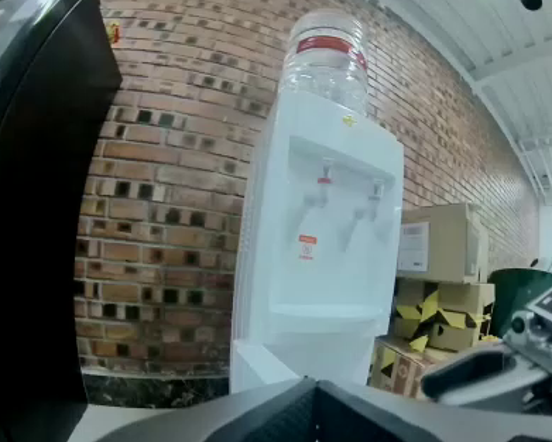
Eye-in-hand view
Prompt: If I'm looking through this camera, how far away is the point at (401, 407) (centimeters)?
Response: 5.1 centimeters

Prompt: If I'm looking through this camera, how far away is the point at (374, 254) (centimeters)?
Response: 42.8 centimeters

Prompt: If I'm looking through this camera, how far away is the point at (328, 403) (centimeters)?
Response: 7.0 centimeters

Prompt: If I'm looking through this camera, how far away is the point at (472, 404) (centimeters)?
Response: 7.7 centimeters

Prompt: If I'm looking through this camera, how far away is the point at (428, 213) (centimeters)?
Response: 62.8 centimeters

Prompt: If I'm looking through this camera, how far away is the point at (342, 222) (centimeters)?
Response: 41.6 centimeters

